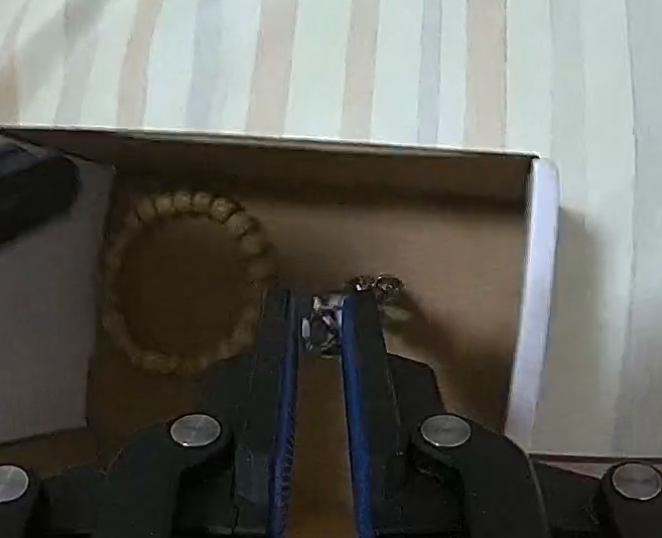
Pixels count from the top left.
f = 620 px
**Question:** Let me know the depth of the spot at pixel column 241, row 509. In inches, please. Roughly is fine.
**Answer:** 3

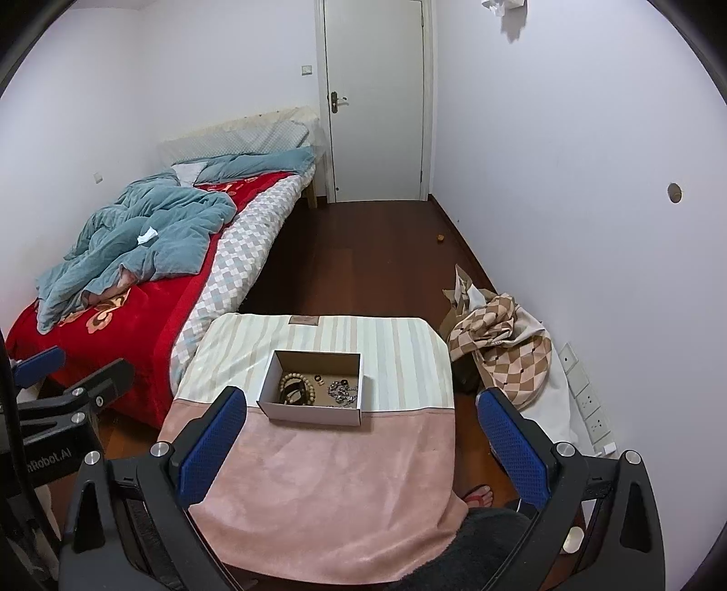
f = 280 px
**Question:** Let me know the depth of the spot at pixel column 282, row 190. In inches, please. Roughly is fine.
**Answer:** 57

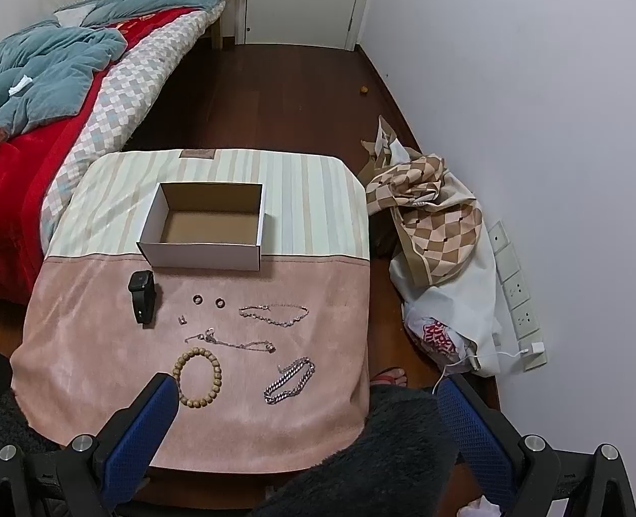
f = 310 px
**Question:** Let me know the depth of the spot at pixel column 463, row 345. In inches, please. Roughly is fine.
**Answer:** 29

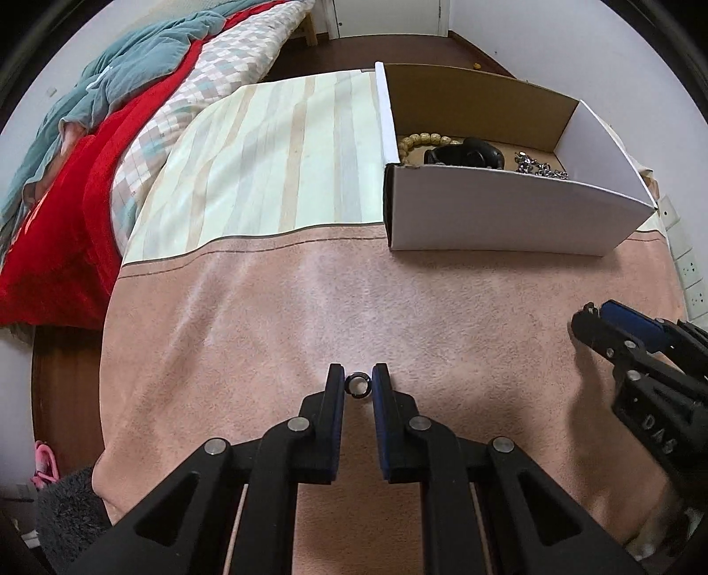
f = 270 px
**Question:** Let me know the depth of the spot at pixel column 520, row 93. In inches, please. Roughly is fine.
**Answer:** 5

